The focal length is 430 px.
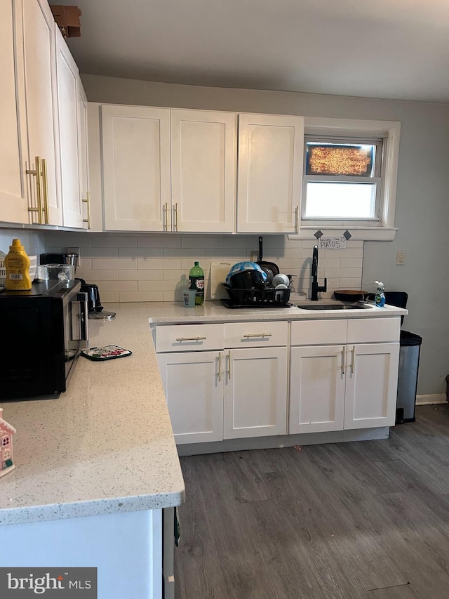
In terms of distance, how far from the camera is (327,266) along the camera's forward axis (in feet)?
10.8

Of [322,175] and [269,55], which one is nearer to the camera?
[269,55]

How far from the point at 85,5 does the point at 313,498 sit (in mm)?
2631

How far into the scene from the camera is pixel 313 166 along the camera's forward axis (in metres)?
3.30

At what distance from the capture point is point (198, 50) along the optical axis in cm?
242

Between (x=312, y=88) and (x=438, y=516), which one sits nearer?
(x=438, y=516)

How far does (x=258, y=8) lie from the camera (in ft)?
6.46

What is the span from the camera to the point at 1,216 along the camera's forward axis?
1.04 meters

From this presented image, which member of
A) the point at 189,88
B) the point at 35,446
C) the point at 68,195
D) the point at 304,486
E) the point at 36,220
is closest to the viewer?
the point at 35,446

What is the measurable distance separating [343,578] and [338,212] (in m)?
2.47

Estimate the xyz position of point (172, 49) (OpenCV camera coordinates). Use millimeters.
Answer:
(-291, -1391, 2404)

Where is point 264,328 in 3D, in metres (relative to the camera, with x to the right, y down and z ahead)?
(0.24, 0.18, 2.66)

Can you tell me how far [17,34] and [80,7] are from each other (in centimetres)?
103

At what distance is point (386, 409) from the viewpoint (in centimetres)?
293

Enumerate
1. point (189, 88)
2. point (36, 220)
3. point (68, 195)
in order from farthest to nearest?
1. point (189, 88)
2. point (68, 195)
3. point (36, 220)

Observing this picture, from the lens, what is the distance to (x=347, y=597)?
5.41ft

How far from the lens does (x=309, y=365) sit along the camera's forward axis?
109 inches

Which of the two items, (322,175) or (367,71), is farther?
(322,175)

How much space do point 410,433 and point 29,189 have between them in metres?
2.91

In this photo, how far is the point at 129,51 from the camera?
244 cm

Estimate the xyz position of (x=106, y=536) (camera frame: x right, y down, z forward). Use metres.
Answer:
(-0.23, 0.47, 0.85)

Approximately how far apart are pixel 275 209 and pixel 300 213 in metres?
0.24

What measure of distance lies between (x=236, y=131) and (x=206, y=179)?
355mm
